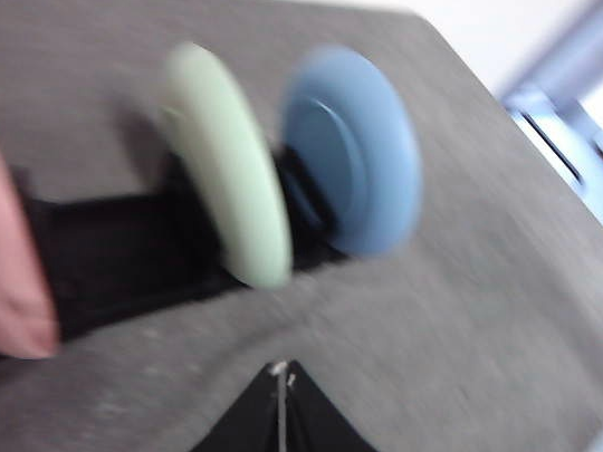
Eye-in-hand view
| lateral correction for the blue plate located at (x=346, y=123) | Right by 5 cm |
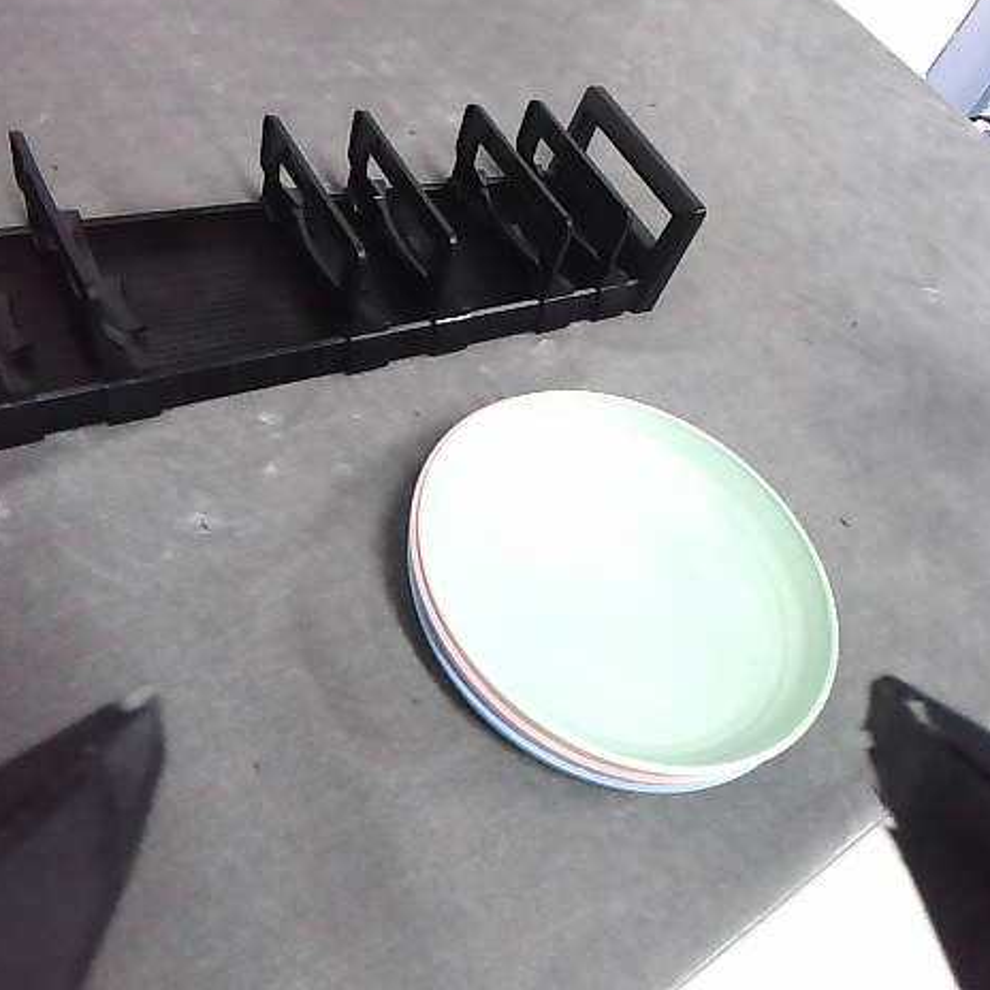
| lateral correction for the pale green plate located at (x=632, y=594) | Right by 6 cm |
